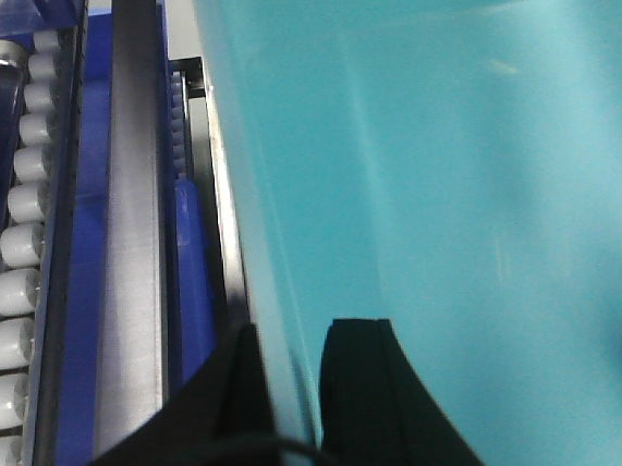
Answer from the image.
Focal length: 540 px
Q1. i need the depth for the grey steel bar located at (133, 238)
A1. Its depth is about 0.327 m.

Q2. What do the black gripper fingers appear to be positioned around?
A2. They are positioned around the pale blue rim of a turquoise container.

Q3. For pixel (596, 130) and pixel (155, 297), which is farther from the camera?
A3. Pixel (155, 297) is the farther one.

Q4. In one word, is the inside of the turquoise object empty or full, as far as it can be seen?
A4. Empty

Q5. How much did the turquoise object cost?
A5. The photo gives no way to tell its price.

